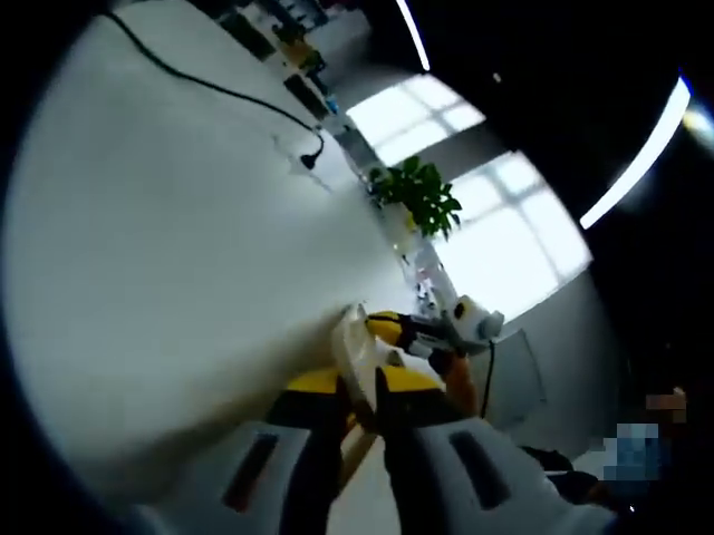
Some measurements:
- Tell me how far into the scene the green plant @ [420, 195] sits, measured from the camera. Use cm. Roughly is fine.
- 97 cm.
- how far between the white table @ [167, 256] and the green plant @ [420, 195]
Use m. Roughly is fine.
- 0.98 m.
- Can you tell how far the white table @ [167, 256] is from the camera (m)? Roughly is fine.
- 0.10 m.
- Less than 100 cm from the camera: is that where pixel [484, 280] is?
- No.
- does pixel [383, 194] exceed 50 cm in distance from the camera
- Yes.
